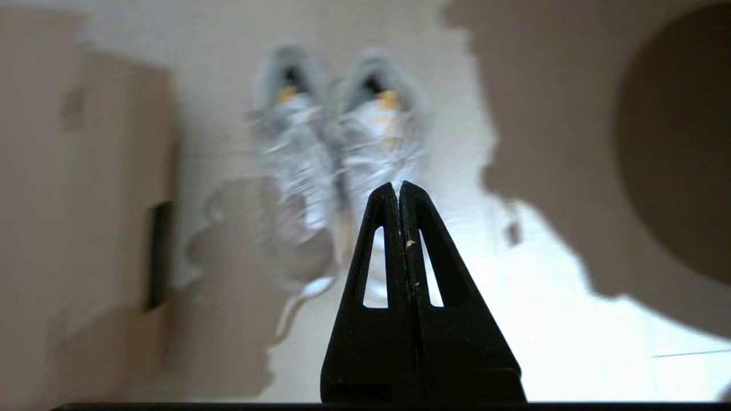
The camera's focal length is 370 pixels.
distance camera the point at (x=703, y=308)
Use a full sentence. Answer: In camera coordinates, the point at (x=703, y=308) has a depth of 0.498m.
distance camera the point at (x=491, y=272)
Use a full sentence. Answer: In camera coordinates, the point at (x=491, y=272) has a depth of 0.488m.
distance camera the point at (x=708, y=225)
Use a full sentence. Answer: In camera coordinates, the point at (x=708, y=225) has a depth of 0.506m.
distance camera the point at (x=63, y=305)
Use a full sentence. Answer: In camera coordinates, the point at (x=63, y=305) has a depth of 0.339m.
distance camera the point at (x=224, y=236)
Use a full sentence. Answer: In camera coordinates, the point at (x=224, y=236) has a depth of 0.479m.
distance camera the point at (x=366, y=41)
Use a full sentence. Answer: In camera coordinates, the point at (x=366, y=41) has a depth of 0.505m.
